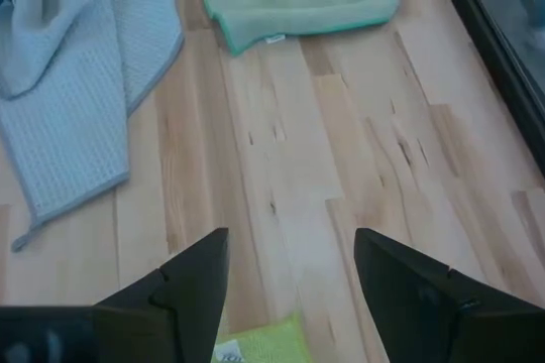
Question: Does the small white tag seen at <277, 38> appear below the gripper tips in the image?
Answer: nope

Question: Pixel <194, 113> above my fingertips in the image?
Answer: yep

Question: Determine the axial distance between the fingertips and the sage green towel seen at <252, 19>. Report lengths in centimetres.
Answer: ~32.6 cm

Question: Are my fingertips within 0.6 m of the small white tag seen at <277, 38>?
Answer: yep

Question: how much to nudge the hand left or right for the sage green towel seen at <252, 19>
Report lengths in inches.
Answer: left: 0.8 in

